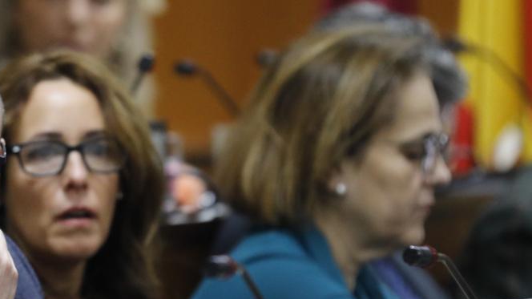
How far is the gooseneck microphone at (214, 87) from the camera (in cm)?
730.9
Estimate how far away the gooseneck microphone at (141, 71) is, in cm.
708.6
